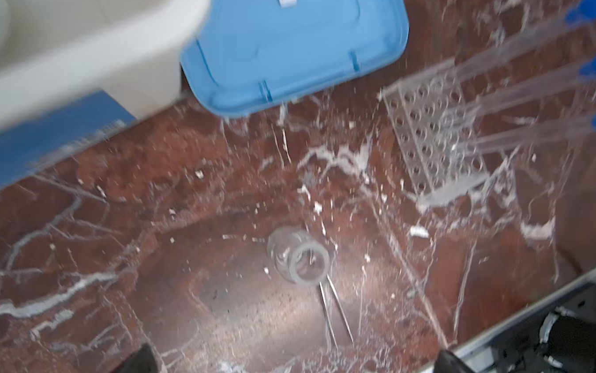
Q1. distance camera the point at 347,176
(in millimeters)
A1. The point at 347,176 sits about 335 mm away.

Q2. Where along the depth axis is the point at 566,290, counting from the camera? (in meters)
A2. Estimated at 0.429 m.

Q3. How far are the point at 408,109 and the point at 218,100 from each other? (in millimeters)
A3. They're about 212 mm apart.

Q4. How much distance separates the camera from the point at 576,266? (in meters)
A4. The depth is 0.436 m.

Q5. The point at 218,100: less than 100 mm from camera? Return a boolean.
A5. false

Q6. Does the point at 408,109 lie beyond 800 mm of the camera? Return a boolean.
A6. false

